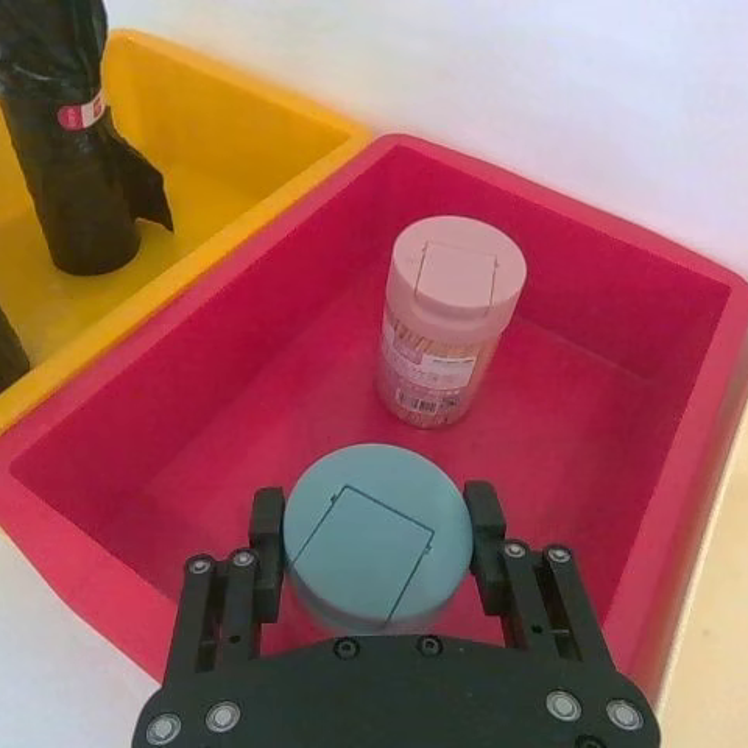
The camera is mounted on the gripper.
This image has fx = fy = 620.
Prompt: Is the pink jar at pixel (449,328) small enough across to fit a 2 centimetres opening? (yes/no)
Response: No

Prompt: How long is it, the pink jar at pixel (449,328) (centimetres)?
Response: Approximately 8.9 centimetres

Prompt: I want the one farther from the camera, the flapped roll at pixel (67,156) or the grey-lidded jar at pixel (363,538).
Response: The flapped roll

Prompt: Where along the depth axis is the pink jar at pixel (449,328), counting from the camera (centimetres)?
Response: Approximately 21.8 centimetres

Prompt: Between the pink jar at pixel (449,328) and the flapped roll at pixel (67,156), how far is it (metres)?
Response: Approximately 0.183 metres

